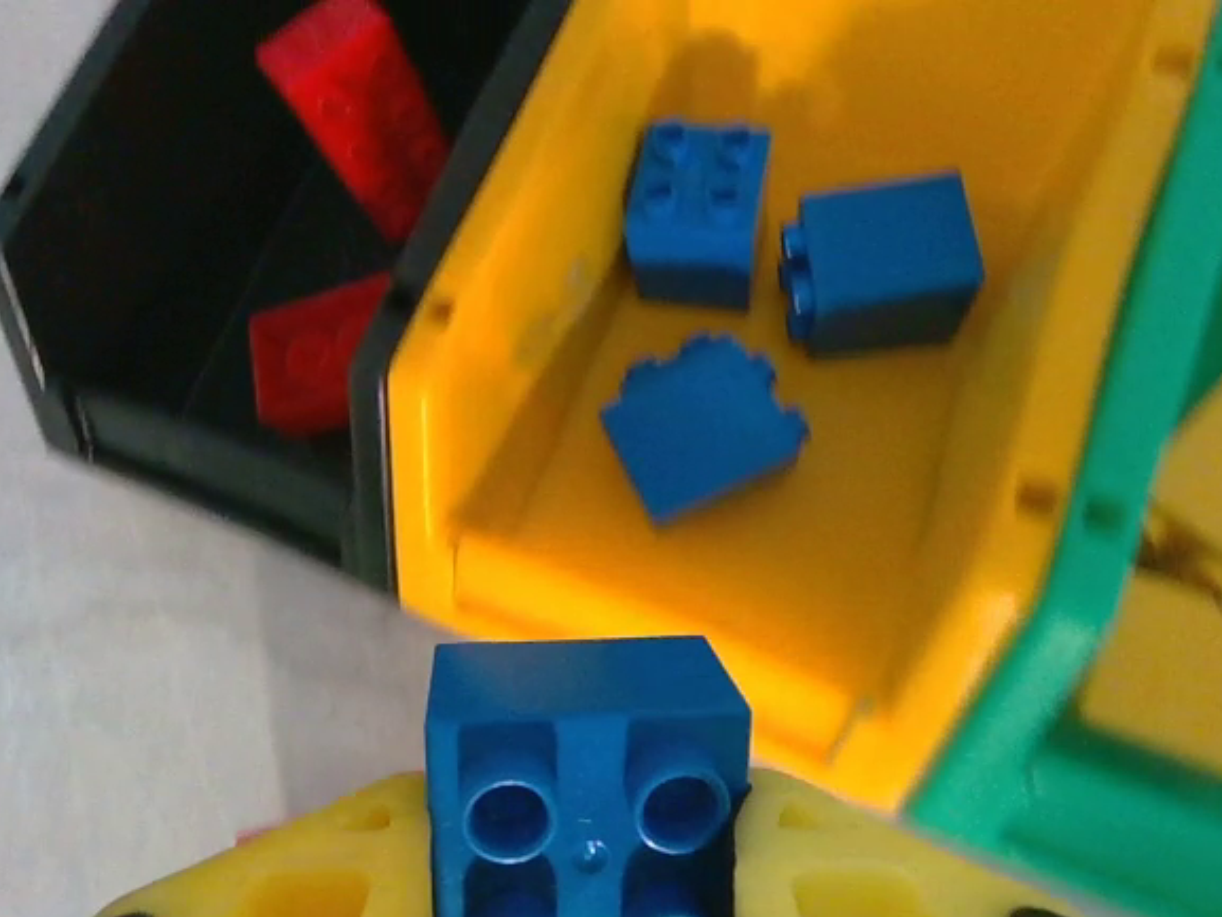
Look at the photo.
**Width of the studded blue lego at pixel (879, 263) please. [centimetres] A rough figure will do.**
Around 5 centimetres

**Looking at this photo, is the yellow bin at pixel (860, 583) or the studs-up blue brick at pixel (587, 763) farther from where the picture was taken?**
The yellow bin

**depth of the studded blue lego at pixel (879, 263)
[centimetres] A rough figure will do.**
Around 20 centimetres

